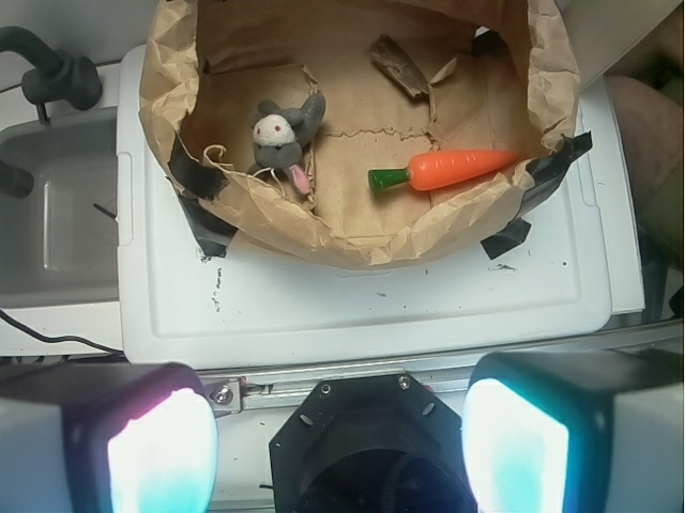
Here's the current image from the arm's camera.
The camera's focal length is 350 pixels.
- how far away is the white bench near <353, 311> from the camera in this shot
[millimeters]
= 287
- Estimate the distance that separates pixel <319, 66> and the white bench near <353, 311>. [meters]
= 0.215
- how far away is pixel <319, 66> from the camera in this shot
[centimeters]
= 30.5
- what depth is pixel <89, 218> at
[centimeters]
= 31.2
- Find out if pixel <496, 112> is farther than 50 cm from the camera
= no
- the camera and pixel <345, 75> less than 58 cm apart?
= yes
